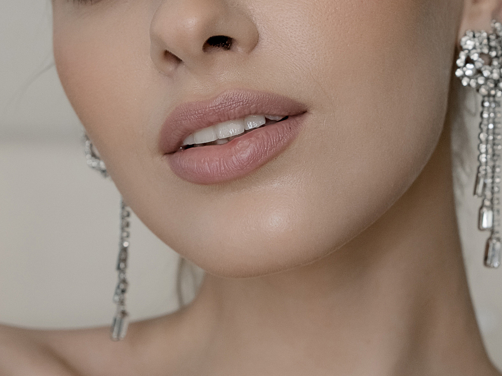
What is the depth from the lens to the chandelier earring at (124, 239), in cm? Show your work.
Opposite edges: (87, 134), (116, 339)
True span across the line of sight ≈ 7.8 cm
Span in the image = √((116 - 87)² + (339 - 134)²) = 207 px
Focal length ≈ 1770 px
Distance = focal length · true span / span in the image = 1770 · 7.8 / 207 = 66.7 cm
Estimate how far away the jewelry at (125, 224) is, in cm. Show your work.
Opposite edges: (86, 133), (114, 340)
True span across the line of sight ≈ 7.9 cm
Span in the image = √((114 - 86)² + (340 - 133)²) = 209 px
Distance = focal length · true span / span in the image = 1770 · 7.9 / 209 = 66.9 cm
